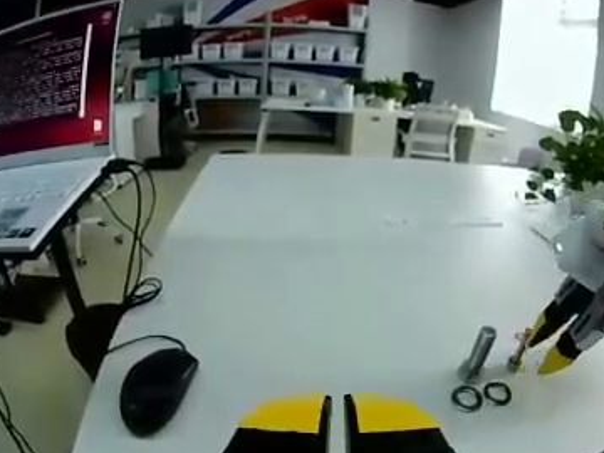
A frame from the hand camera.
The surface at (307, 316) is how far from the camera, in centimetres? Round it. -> It's about 45 cm away.
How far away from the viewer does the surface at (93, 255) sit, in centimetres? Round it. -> The surface at (93, 255) sits about 215 cm away.
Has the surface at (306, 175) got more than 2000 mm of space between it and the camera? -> no
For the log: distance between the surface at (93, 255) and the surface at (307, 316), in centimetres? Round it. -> Close to 223 cm.
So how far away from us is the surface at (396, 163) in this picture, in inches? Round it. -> 48 in.
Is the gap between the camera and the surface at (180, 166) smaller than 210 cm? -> no
